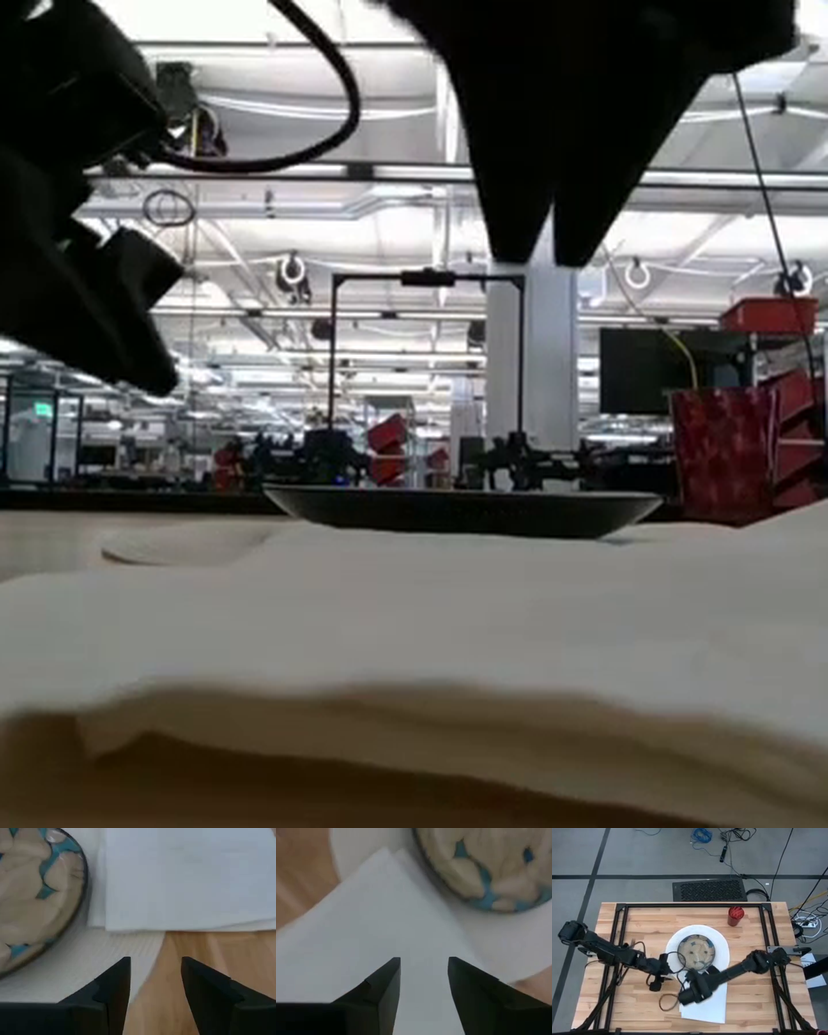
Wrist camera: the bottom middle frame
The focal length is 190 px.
camera distance: the spot at pixel (x=454, y=853) less than the spot at pixel (x=505, y=964)? Yep.
Any idea how far the napkin at pixel (x=365, y=931) is from the spot at pixel (x=356, y=925)? 12mm.
Give the depth of the napkin at pixel (x=365, y=931) relative to the camera. 198mm.
When you look at this picture and think about how far things are from the camera, which would you say is nearer, the spot at pixel (x=356, y=925) or the spot at pixel (x=517, y=913)? The spot at pixel (x=356, y=925).
I want to know how far the spot at pixel (x=397, y=933) is from the camera. 205mm.
Calculate the distance from the spot at pixel (x=517, y=913) to the spot at pixel (x=427, y=909). 116mm.
Please give distance of the spot at pixel (x=454, y=853) from the spot at pixel (x=520, y=882). 85mm.
Estimate depth: the spot at pixel (x=427, y=909). 210mm.
